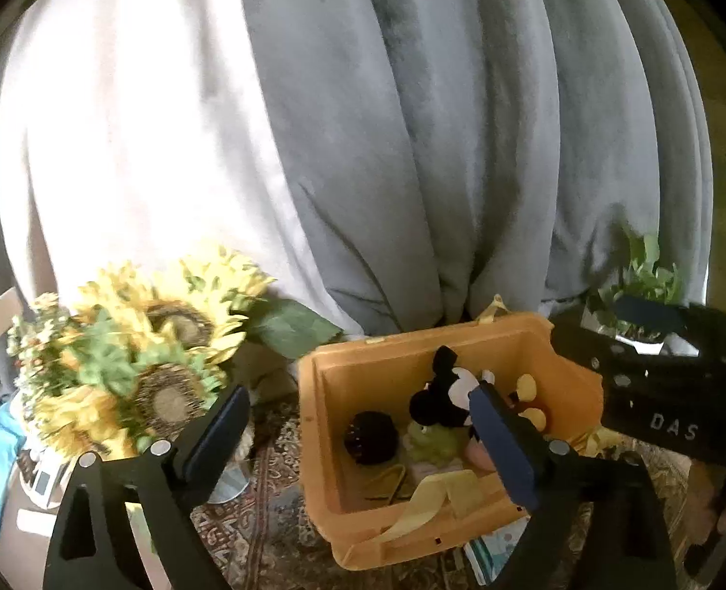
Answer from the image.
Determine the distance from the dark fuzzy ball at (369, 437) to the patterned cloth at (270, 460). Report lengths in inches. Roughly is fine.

about 6 inches

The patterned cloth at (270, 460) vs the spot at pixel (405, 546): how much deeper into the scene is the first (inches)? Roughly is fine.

about 5 inches

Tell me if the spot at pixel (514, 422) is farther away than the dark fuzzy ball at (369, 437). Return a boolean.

false

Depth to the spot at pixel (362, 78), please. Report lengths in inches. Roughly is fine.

about 9 inches

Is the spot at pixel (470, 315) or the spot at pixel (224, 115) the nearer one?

the spot at pixel (224, 115)

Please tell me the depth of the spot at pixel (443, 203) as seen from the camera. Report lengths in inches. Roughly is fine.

about 12 inches

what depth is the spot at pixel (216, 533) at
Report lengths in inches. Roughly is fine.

about 8 inches

